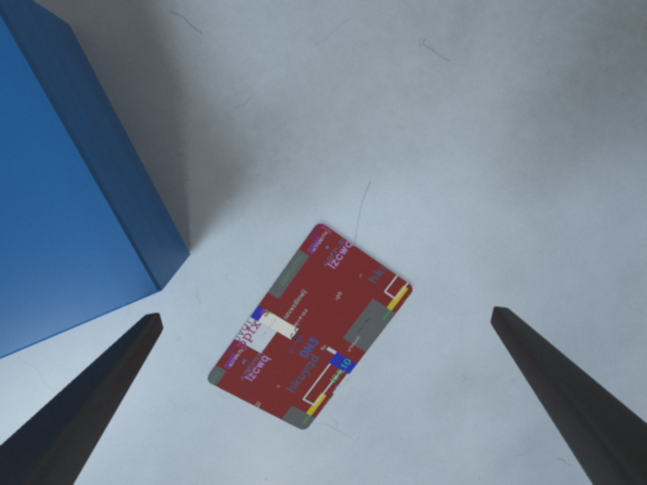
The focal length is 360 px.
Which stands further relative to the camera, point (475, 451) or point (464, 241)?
point (475, 451)

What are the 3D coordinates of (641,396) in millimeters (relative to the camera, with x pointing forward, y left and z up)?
(200, -174, -85)

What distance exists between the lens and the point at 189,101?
13.4cm

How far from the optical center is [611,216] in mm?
171

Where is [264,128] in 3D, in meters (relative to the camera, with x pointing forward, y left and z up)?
(0.140, 0.023, 0.044)

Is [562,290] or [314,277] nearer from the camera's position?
[314,277]

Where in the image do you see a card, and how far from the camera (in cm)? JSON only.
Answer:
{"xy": [310, 329], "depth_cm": 16.1}

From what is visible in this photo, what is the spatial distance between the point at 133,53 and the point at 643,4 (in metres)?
0.20

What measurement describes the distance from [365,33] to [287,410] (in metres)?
0.16

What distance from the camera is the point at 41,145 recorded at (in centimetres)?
9.3

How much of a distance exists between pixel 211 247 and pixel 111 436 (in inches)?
3.80

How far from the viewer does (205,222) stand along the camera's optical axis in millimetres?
144

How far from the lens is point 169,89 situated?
132mm

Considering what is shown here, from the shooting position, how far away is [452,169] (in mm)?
154

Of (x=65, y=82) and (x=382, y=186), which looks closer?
(x=65, y=82)

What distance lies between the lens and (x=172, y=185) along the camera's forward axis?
14.0 cm

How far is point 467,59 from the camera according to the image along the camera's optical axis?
14.5 centimetres
